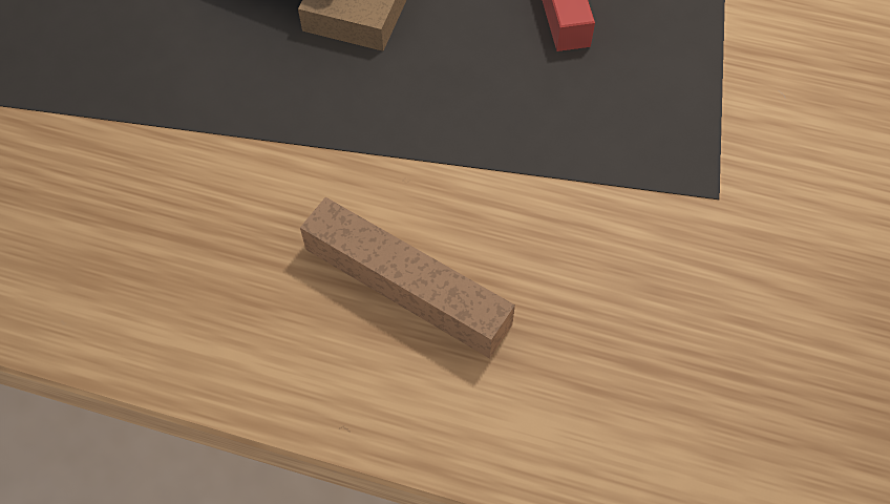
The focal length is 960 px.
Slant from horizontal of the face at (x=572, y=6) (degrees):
0
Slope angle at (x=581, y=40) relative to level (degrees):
90
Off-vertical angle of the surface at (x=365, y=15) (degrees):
90
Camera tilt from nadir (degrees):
29
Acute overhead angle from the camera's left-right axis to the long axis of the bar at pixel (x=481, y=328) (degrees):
33
